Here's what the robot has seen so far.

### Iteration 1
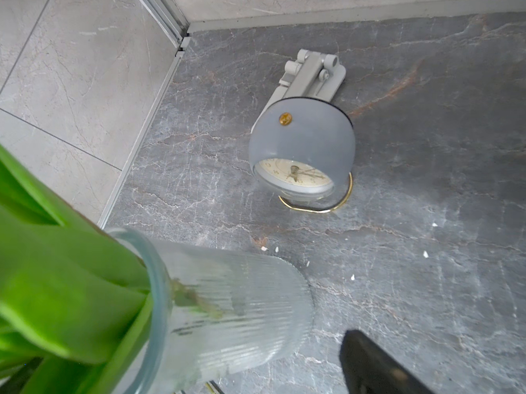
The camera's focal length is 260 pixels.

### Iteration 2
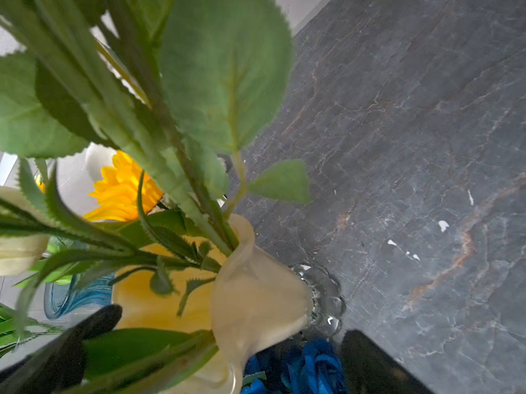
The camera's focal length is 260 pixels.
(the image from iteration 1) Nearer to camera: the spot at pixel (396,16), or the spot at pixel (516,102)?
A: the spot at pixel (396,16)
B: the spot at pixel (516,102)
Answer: B
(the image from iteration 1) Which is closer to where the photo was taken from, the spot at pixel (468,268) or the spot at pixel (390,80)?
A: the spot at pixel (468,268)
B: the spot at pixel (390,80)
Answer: A
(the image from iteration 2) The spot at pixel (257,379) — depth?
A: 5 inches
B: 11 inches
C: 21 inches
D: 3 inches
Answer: B
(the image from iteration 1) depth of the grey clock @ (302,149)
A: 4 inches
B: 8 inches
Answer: B
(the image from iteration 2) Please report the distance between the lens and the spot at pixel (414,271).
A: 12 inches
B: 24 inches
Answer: A
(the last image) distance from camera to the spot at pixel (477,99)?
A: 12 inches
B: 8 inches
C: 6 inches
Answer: A
